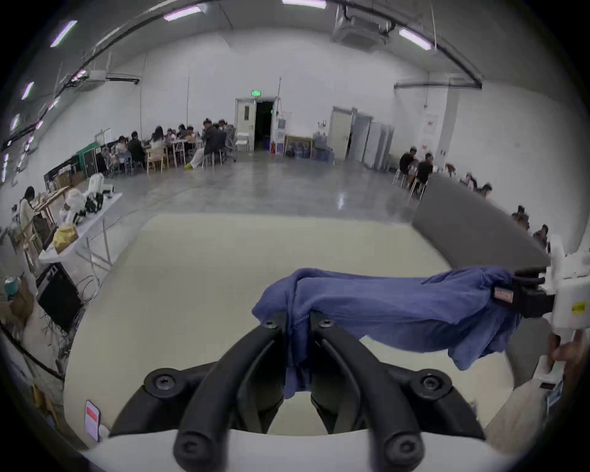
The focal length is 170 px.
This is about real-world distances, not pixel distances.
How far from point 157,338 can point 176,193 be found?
2773mm

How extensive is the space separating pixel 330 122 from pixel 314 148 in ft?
4.454

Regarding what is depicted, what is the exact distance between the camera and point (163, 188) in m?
2.605

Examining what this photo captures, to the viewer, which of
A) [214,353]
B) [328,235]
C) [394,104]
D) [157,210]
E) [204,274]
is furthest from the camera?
[394,104]

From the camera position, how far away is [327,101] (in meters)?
4.955

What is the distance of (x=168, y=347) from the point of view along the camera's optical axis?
1.250 feet

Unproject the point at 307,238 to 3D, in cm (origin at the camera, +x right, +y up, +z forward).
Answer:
(6.5, -1.2, 94.3)

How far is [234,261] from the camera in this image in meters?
0.740

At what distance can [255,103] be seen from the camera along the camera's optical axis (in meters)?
4.899

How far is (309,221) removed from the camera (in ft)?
3.581

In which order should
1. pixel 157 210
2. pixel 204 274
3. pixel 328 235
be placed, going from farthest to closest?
pixel 157 210, pixel 328 235, pixel 204 274

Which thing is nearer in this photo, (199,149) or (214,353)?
(214,353)

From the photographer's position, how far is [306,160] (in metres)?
5.432

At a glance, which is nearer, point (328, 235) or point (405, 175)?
point (328, 235)

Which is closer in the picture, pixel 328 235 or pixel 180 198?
pixel 328 235

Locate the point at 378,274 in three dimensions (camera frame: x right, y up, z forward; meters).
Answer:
(0.391, -0.181, 0.751)

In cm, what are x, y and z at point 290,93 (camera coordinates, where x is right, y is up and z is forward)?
(-17.2, 496.0, 474.3)

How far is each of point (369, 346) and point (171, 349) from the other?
0.636 meters

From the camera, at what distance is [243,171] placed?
143.39 inches

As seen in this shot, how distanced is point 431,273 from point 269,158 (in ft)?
17.511

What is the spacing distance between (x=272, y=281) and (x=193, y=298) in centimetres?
31.5

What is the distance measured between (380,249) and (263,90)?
6.465 meters

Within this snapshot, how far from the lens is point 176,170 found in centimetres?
359.3
